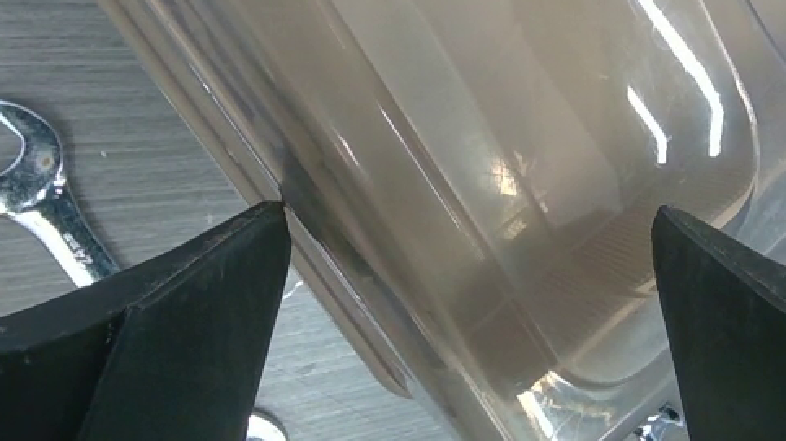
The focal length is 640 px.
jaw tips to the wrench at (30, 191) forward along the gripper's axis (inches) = 3
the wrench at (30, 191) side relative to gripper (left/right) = left
